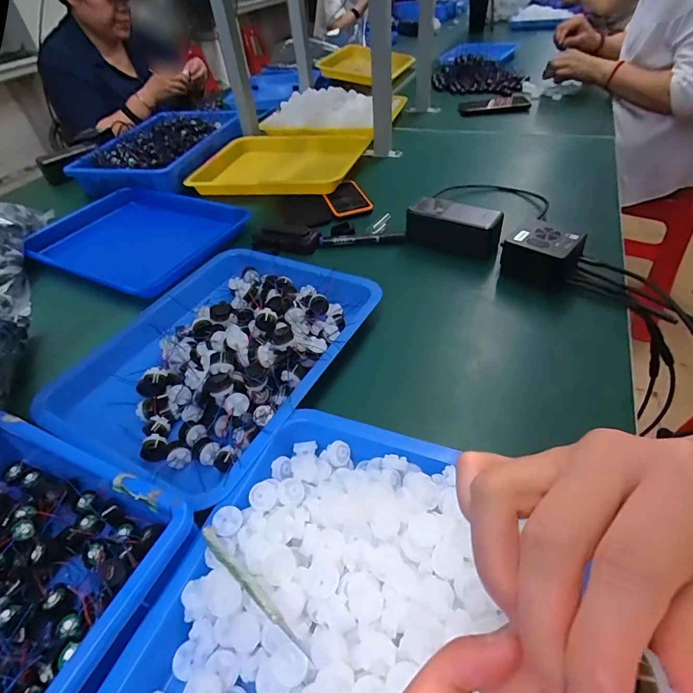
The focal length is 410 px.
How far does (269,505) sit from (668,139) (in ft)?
4.411

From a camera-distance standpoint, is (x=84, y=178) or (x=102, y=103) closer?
(x=84, y=178)

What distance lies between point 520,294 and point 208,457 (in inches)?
15.90

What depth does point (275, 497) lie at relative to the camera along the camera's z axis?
31.6 cm

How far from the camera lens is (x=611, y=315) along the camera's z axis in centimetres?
47.4

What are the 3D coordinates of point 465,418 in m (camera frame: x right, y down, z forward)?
(0.121, 0.073, 0.422)

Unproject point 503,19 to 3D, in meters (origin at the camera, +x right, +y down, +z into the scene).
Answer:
(0.794, -1.658, 2.096)

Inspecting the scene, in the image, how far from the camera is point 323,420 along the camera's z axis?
1.199 ft

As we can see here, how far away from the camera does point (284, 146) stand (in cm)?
89.2

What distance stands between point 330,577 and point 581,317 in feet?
1.311

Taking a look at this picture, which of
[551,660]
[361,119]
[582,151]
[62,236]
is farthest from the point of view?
[361,119]

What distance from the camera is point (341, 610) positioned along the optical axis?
0.246 m

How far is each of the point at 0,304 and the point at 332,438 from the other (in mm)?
528

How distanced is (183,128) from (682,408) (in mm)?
1586

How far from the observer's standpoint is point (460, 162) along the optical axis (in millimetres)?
857

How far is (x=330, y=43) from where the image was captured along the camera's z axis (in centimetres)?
148.8

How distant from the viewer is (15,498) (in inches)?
14.23

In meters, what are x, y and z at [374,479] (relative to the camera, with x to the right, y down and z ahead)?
(0.021, 0.102, 0.316)

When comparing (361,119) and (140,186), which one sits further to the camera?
(361,119)

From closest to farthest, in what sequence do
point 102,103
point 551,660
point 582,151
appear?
point 551,660
point 582,151
point 102,103

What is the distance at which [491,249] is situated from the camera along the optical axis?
1.834 ft

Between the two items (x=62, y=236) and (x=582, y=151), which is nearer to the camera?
(x=62, y=236)

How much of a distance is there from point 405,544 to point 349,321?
248 millimetres
